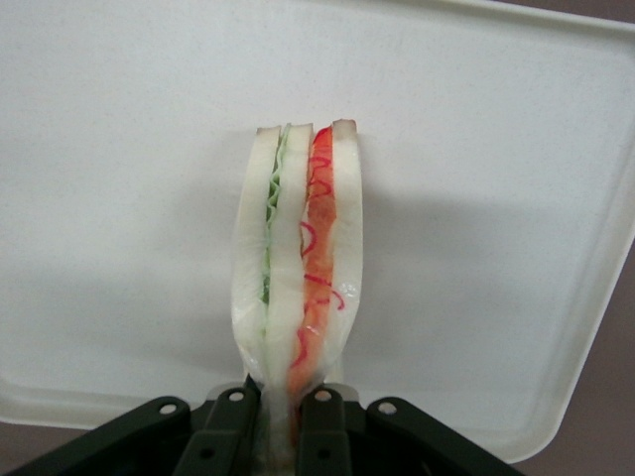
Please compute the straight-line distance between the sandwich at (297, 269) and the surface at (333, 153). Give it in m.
Around 0.060 m
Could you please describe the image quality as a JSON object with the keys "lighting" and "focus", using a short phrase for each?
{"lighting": "dim and soft", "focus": "slightly soft"}
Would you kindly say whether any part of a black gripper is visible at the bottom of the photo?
Yes, it is.
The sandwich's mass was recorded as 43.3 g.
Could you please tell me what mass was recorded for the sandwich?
The sandwich's recorded mass is 43.3 g.
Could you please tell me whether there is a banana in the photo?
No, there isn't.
